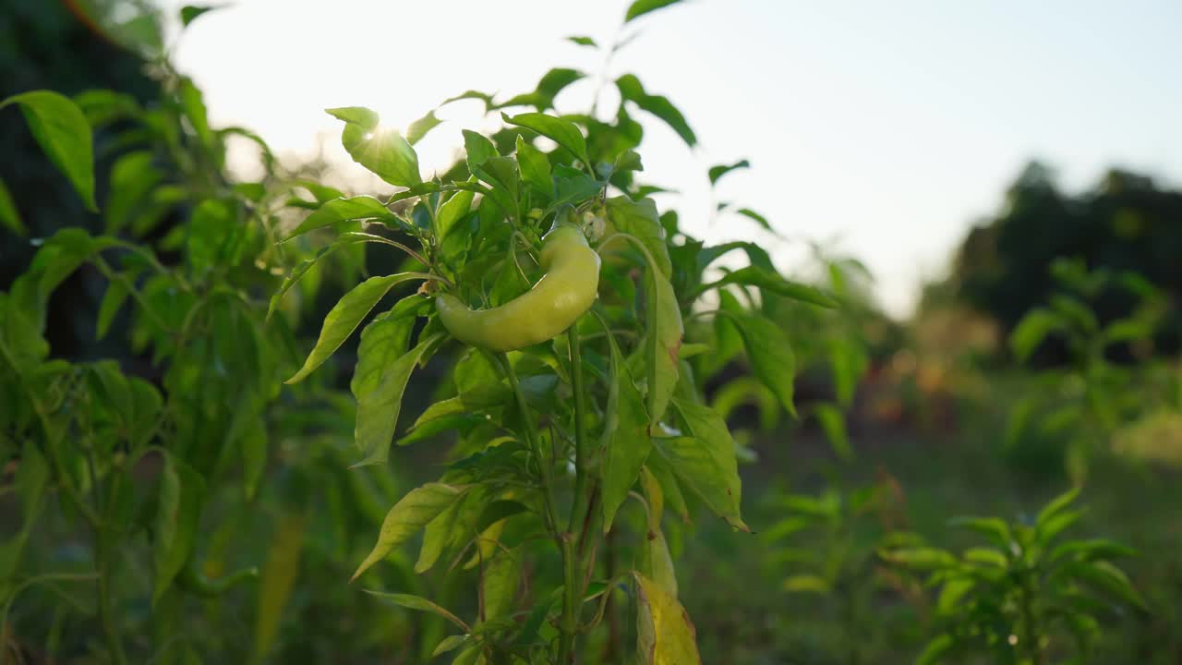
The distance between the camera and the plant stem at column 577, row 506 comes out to 74.4 cm.
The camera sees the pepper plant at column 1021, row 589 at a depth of 118.0 cm.
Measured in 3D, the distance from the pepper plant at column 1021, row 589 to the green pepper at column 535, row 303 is 79.1 cm.
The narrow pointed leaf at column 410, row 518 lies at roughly 72.3 cm from the camera.
